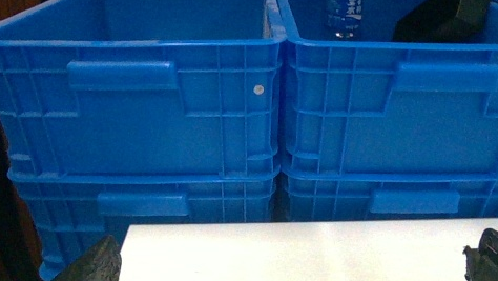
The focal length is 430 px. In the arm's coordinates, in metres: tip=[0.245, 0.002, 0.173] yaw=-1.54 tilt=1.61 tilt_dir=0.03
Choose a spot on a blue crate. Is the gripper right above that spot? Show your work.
Blue crate: at (122, 77)
Spot straight below the gripper: below the picture
Offset right in the picture ~ -0.139 m
Offset up in the picture ~ 0.310 m
Picture right, in the arm's axes = (cos(yaw), sin(yaw)) = (cos(-1.54), sin(-1.54)) = (0.031, -1.000)
Picture up, in the arm's axes = (-sin(yaw), cos(yaw)) = (1.000, 0.031)
Move = offset right * picture right + offset up * picture up = -0.139 * (0.031, -1.000) + 0.310 * (1.000, 0.031) = (0.306, 0.149) m
Goal = tip + move = (0.245, 0.002) + (0.306, 0.149) = (0.551, 0.151) m
Distance to move = sqrt(0.306**2 + 0.149**2) = 0.340 m
Lined up (within 0.02 m)? 0.340 >= 0.02, so no
